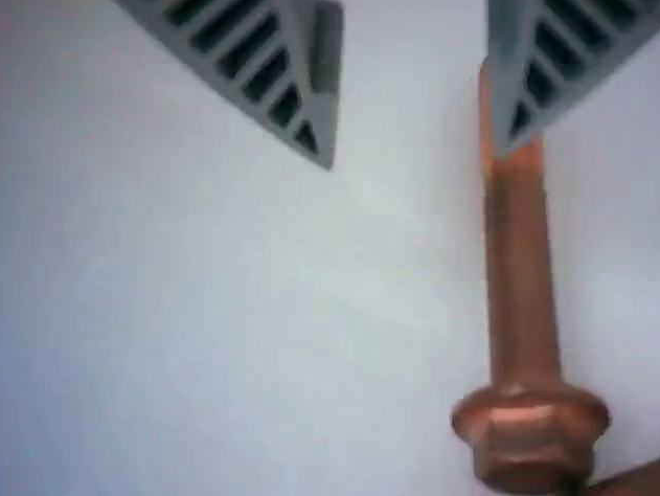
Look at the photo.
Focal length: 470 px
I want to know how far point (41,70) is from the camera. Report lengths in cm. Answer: Depth: 17.8 centimetres.
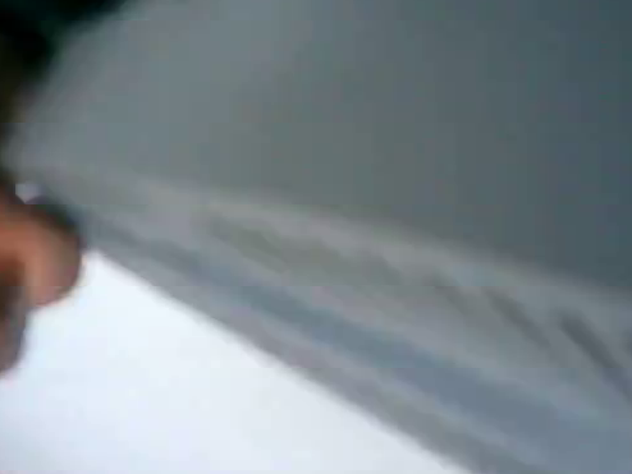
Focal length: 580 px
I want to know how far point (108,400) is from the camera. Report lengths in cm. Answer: Depth: 23.1 centimetres.
